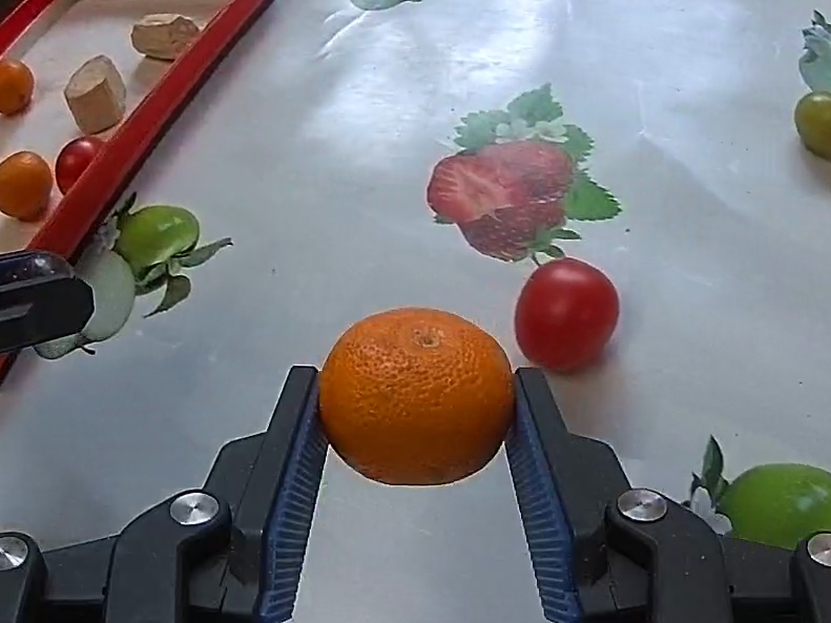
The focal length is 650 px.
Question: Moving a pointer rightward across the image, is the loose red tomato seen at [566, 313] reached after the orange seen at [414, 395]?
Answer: Yes

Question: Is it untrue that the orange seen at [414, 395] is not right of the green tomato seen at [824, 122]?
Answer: No

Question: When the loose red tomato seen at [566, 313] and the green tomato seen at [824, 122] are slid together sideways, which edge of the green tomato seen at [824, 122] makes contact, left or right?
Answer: Left

